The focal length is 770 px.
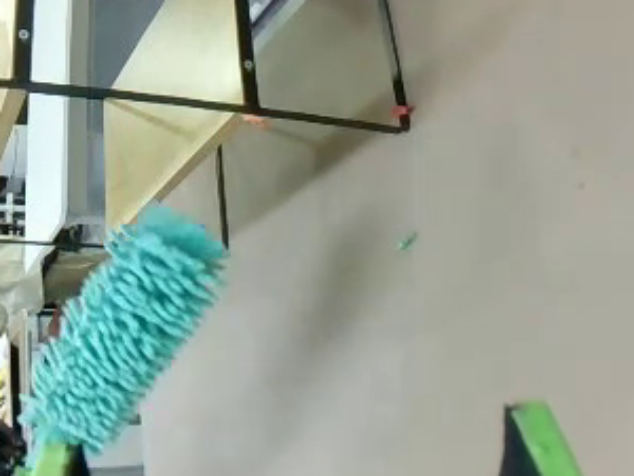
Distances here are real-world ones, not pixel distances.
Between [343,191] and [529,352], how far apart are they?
0.29m

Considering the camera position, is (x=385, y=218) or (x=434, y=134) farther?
(x=385, y=218)

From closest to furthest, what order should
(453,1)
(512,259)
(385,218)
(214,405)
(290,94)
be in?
(512,259)
(453,1)
(385,218)
(290,94)
(214,405)

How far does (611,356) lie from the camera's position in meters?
0.46

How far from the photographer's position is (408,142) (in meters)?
0.66

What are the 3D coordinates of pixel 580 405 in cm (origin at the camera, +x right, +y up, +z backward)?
(17.8, -11.3, -48.3)

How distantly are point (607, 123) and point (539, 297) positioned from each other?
0.13m

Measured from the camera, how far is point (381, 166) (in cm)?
69.8

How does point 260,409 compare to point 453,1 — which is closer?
point 453,1

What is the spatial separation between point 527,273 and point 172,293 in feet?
0.94

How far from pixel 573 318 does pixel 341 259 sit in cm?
29.8

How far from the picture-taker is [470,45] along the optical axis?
593 millimetres

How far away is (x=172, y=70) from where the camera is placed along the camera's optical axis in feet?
2.34

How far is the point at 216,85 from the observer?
0.62 metres

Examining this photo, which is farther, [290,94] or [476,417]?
[290,94]

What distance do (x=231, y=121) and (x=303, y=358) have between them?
30.4 cm

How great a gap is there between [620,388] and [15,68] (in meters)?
0.46

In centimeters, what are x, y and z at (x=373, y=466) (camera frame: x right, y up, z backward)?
(5.4, -21.3, -68.5)

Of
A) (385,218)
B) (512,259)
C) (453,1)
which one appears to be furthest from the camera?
(385,218)

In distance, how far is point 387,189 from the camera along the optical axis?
688mm

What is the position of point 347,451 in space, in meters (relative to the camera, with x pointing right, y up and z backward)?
(0.031, -0.210, -0.725)

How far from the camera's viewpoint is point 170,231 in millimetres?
616

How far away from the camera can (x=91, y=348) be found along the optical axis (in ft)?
2.12
